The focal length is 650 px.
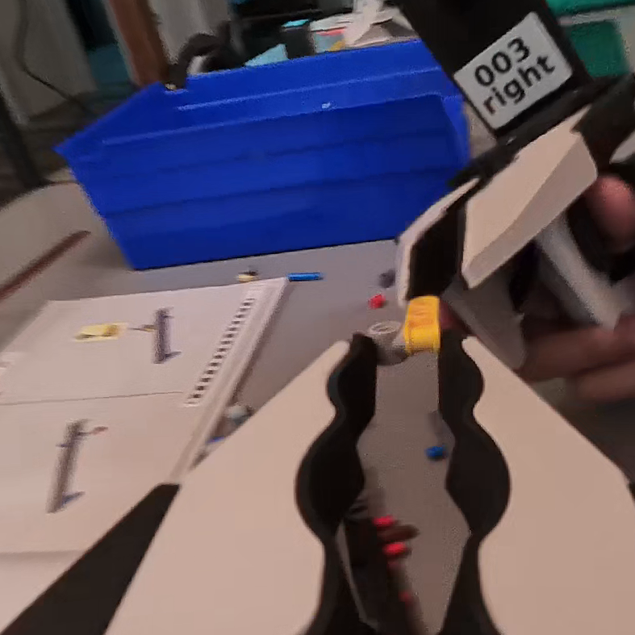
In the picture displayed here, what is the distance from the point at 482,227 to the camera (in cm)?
16.3

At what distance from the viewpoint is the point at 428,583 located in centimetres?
23.0

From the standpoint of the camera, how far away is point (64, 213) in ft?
2.483

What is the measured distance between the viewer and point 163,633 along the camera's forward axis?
0.234 ft

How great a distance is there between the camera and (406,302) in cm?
16.7

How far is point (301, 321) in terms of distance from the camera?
0.435 m

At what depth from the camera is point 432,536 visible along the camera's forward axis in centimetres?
25.0
